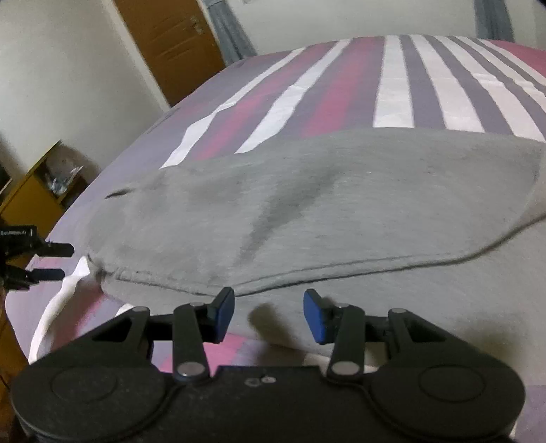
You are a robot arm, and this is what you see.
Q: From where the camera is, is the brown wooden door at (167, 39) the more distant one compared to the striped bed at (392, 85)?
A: yes
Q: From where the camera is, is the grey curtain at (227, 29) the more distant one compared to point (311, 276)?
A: yes
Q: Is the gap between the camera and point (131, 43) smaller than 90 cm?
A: no
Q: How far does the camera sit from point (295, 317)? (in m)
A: About 0.162 m from the camera.
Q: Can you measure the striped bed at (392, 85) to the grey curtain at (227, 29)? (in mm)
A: ~1669 mm
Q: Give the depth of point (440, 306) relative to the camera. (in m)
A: That's 0.138 m.
